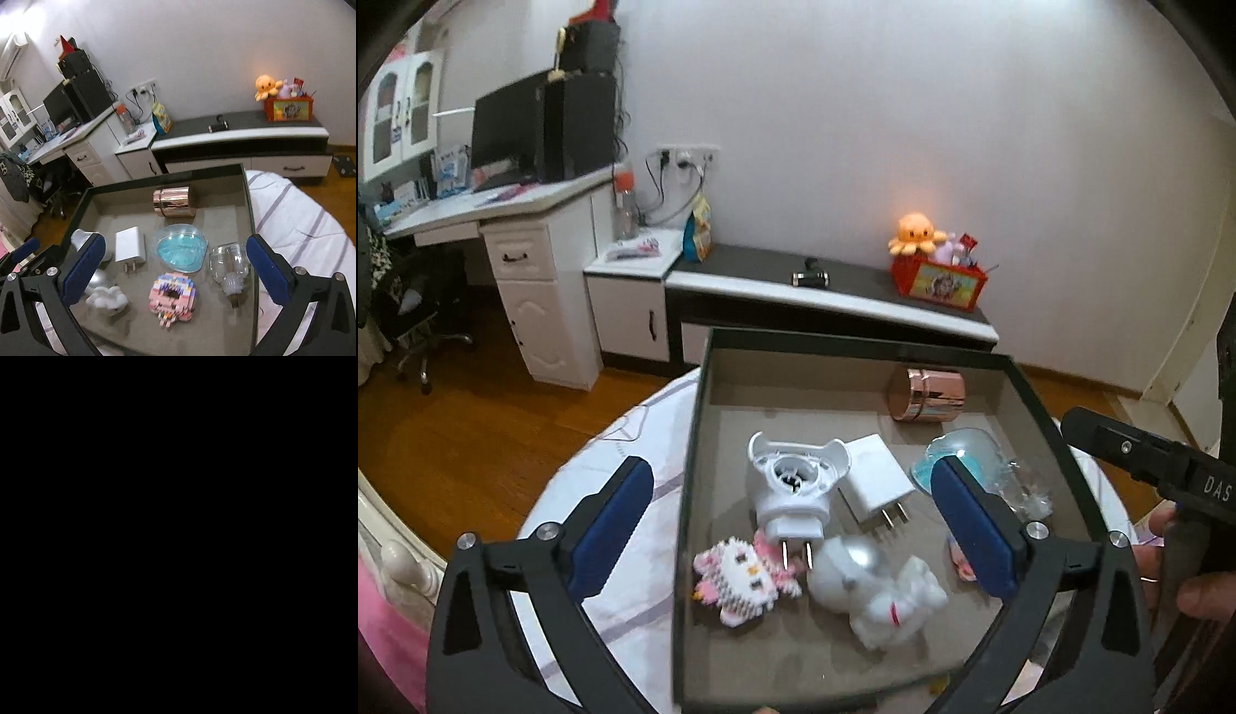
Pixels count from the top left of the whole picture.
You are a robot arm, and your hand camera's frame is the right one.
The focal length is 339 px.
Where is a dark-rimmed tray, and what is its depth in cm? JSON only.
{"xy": [695, 440], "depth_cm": 17.4}
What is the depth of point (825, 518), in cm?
15.9
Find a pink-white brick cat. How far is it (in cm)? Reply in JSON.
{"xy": [742, 572], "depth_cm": 14.1}
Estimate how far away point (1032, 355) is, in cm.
156.0
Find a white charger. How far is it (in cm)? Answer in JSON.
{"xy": [877, 481], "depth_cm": 19.7}
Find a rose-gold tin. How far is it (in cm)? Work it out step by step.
Pixel: (926, 394)
Edge pixels: (925, 422), (926, 368)
Size in pixels = √((926 − 925)² + (422 − 368)²) = 54 px
True size ≈ 4.2 cm
Depth = focal length × true size / size in pixels = 339 × 4.2 / 54 = 26.4 cm
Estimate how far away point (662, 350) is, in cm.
117.0
